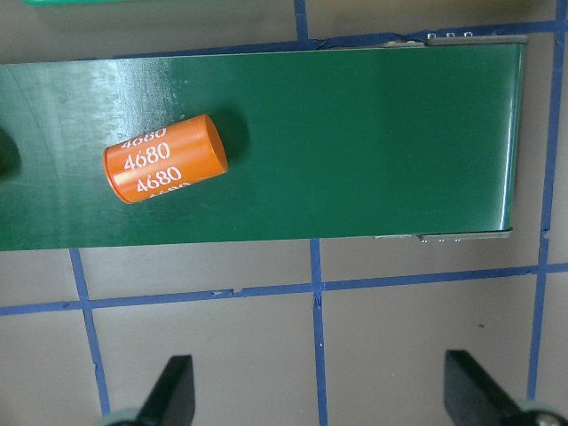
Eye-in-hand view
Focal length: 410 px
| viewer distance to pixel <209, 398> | 46.9 centimeters |
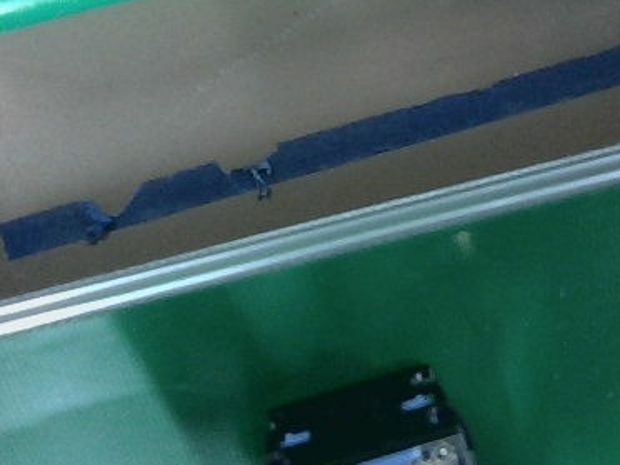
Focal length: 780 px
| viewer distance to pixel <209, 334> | 14.3 centimeters |
